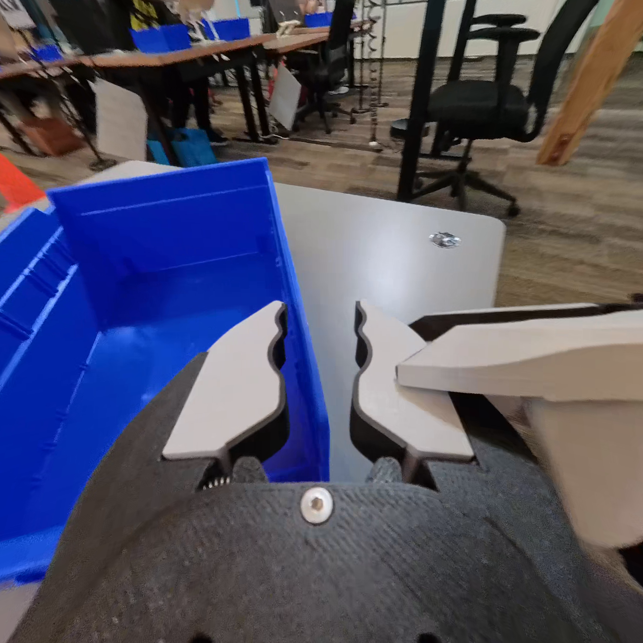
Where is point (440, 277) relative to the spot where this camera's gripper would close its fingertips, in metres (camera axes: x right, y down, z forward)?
(0.130, -0.038, 0.148)

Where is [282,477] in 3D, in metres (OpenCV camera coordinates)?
(-0.020, 0.081, 0.140)

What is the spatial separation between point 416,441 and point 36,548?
171 millimetres

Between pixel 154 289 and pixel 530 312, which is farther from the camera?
pixel 154 289

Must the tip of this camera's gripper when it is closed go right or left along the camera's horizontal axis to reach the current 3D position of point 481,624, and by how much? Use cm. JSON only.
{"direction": "right", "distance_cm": 2.4}

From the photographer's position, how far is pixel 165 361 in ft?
0.801

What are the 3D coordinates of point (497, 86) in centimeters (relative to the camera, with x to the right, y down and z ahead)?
(87.5, -117.2, 134.4)

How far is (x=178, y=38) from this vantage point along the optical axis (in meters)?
1.678

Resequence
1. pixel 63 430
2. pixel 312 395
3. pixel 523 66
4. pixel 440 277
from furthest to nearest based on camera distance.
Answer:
pixel 523 66 → pixel 440 277 → pixel 63 430 → pixel 312 395

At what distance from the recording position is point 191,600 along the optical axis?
0.039 m

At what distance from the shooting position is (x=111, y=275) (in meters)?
0.310

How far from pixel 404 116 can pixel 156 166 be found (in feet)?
11.199

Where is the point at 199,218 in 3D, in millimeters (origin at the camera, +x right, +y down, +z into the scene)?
(-136, -116, 302)

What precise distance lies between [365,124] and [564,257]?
2542 mm

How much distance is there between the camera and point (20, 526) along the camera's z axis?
16.8 cm

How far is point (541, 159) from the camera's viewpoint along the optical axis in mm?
2018

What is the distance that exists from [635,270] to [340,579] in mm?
1921

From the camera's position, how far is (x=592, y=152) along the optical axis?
6.897 ft

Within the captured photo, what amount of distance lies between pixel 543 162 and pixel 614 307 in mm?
2715

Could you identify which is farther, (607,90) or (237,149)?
(237,149)

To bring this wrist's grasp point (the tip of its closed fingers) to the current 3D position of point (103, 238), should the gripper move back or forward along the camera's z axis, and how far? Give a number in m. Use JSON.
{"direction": "forward", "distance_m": 0.149}

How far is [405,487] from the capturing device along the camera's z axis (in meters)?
0.053

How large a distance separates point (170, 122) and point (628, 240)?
3248 mm

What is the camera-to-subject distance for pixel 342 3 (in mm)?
2210

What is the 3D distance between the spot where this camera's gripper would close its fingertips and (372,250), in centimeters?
21.2

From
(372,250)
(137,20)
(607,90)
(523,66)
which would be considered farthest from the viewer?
(523,66)
